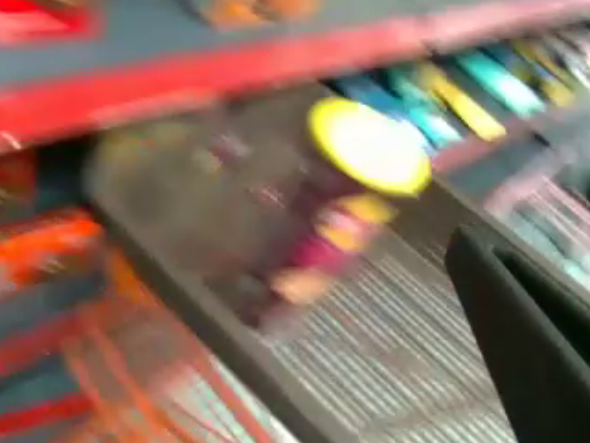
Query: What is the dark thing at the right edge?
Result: Probably a black gripper finger
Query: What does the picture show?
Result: A blurry view of a dark ridged tray or belt holding a dark red and yellow container with a yellow-rimmed white top, with red-edged shelves of colourful items around it.
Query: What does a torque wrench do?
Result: It tightens a fastener to a chosen torque.
Query: Estimate the depth separation of the spot at pixel <179, 43> relative to the yellow lid located at <374, 146>. Report lengths in inches.
Result: 4.0
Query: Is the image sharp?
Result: No, it is heavily blurred, as if by motion.
Query: For the log: distance between the yellow lid located at <374, 146> and the spot at pixel <236, 208>? Report lengths in inches.
Result: 8.8
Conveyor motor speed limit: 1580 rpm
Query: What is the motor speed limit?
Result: 1580 rpm
Query: the spot at pixel <350, 353> vs the spot at pixel <337, 201>, which is further away
Result: spot at pixel <350, 353>
